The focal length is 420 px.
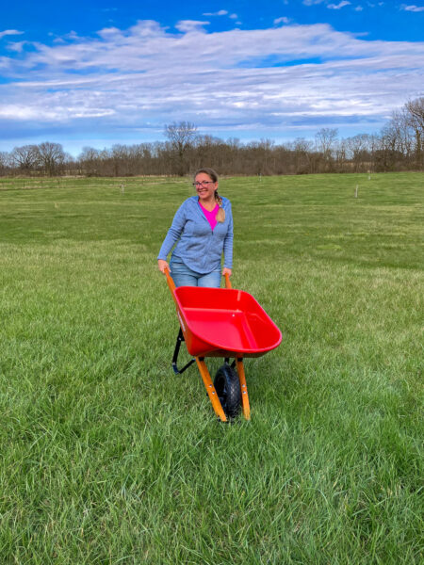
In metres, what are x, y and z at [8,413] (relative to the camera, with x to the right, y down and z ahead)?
(-1.65, 1.07, 3.42)

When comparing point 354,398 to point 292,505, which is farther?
point 354,398

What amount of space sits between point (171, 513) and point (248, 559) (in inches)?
20.0

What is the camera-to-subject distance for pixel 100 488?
261cm

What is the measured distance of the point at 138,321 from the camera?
19.7 feet

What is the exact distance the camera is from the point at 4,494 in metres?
2.54

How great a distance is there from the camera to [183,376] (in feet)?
14.1

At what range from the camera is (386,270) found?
10500 mm

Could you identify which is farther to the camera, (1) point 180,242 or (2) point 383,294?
(2) point 383,294

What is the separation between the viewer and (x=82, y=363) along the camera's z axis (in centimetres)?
439

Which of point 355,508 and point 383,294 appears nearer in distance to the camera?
point 355,508

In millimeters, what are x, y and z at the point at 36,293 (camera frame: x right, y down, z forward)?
(-3130, 193, 7500)

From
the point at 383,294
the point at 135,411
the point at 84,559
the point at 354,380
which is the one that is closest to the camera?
the point at 84,559

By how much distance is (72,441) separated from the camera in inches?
121

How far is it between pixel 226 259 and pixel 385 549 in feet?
10.7

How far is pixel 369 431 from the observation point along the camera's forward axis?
3.15m

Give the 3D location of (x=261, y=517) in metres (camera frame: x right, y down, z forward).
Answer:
(0.28, 1.33, 2.38)

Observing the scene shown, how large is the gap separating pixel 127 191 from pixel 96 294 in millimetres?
51489

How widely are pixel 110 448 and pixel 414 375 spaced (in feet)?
10.2

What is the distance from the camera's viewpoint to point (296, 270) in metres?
10.5

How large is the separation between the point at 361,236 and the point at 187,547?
668 inches

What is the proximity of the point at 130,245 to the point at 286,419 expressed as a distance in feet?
41.5

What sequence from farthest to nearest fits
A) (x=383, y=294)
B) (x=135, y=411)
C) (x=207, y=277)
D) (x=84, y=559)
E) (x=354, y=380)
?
(x=383, y=294) → (x=207, y=277) → (x=354, y=380) → (x=135, y=411) → (x=84, y=559)
